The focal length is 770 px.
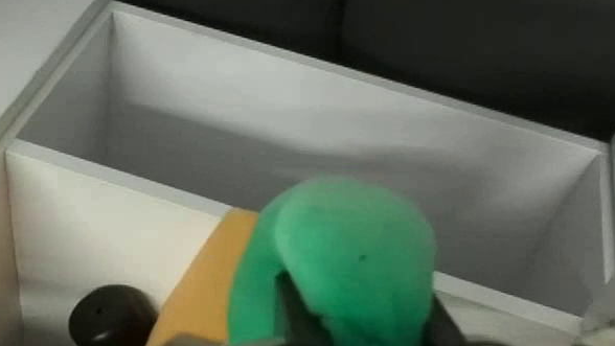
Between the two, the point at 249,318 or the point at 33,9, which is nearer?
the point at 249,318

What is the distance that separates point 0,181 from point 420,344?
21.6 cm

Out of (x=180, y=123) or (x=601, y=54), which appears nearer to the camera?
(x=601, y=54)

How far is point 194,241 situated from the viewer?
1.001 ft

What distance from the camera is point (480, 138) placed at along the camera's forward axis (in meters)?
0.375

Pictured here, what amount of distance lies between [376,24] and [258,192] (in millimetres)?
108

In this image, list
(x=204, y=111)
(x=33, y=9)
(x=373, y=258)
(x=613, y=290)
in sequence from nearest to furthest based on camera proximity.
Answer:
(x=373, y=258) < (x=613, y=290) < (x=33, y=9) < (x=204, y=111)

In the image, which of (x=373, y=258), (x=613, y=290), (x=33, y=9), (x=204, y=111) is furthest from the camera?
(x=204, y=111)

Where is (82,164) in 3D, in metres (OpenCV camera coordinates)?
(-0.090, -0.004, 0.301)

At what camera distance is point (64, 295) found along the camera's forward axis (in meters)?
0.352

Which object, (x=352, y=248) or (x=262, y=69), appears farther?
(x=262, y=69)

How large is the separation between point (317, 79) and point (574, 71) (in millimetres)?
119

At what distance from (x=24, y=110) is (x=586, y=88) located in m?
0.256

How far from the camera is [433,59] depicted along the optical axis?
0.404 metres

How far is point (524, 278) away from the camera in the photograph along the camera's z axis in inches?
16.27

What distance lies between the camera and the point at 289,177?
1.363 feet

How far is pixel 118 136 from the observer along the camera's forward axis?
429 mm

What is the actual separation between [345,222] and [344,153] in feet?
0.767

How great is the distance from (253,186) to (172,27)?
0.329ft

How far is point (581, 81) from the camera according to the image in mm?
379

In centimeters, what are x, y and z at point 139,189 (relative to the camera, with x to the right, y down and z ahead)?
(-6.6, 0.6, 29.6)

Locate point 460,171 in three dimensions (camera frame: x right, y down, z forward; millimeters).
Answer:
(74, 0, 389)

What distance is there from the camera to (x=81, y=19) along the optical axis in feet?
1.173
